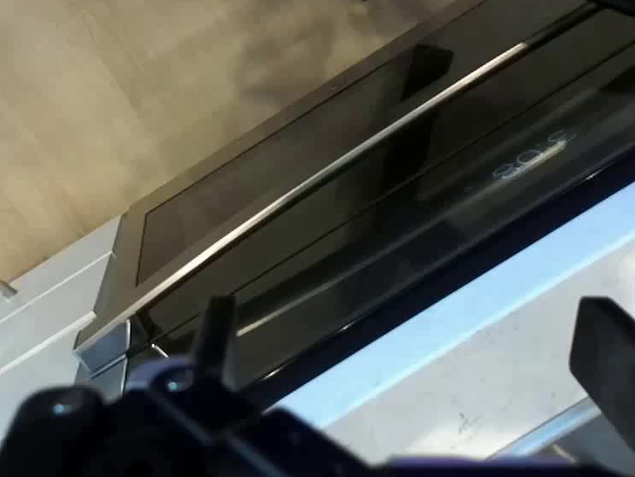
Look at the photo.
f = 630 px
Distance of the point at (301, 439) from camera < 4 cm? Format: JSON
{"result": false}
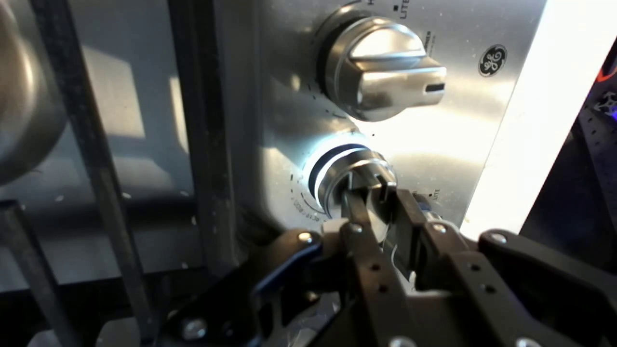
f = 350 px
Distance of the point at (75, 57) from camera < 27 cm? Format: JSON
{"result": true}
